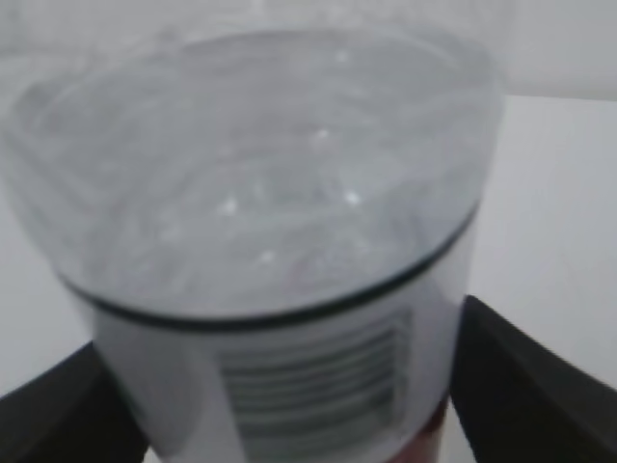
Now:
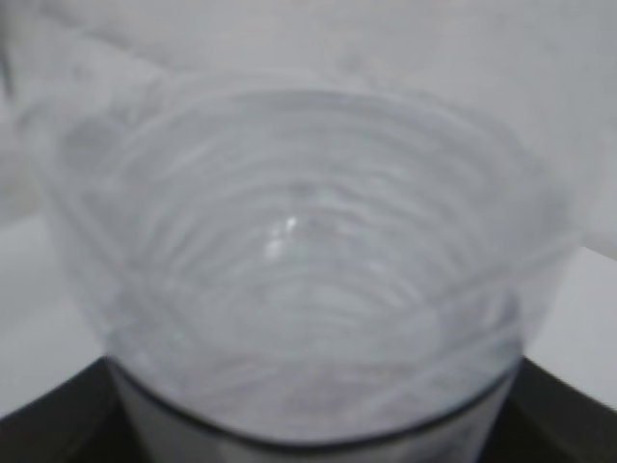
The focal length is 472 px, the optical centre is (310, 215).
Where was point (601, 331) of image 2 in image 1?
[518, 150]
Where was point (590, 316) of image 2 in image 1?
[504, 141]
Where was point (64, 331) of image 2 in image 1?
out of view
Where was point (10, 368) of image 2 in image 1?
out of view
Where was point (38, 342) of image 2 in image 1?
out of view
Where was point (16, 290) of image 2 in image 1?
out of view
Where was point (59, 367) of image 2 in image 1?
out of view
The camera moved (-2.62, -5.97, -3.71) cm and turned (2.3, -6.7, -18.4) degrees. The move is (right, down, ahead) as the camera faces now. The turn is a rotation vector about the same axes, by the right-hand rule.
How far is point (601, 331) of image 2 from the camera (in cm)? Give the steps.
Match in image 1: (518, 150)
Lens distortion: small
With the camera's turn undone = (518, 150) rotated by (-2.3, 6.7, 18.4) degrees = (594, 248)
Shift in y = 248 - 331 = -83 px
Pixels from centre = 248 - 215 = 33 px
Depth = (focal length × move down - pixels from centre × move ahead) / shift = (472 × (-5.97) - 33 × (-3.71)) / (-83) = (-2817.84 - (-122.43)) / (-83) = -2695.41 / (-83) = 32.5 cm
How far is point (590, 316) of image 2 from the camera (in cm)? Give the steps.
Match in image 1: (504, 141)
Lens distortion: small
With the camera's turn undone = (504, 141) rotated by (-2.3, 6.7, 18.4) degrees = (582, 234)
Shift in y = 234 - 316 = -82 px
Pixels from centre = 234 - 215 = 19 px
Depth = (focal length × move down - pixels from centre × move ahead) / shift = (472 × (-5.97) - 19 × (-3.71)) / (-82) = (-2817.84 - (-70.49)) / (-82) = -2747.35 / (-82) = 33.5 cm
